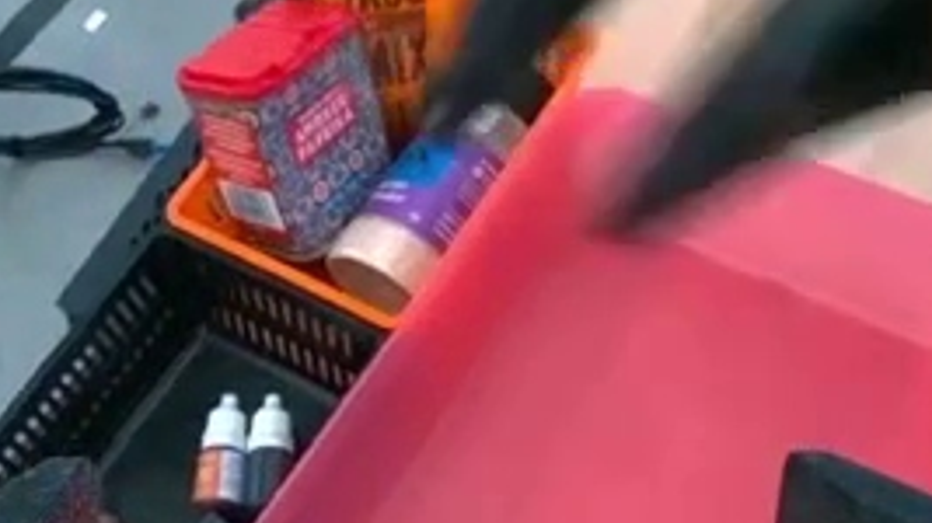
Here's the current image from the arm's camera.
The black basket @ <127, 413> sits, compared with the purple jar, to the left in the photo.
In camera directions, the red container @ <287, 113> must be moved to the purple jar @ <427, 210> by 5 cm right, 3 cm down and 1 cm forward.
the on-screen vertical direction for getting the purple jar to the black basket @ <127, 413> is down
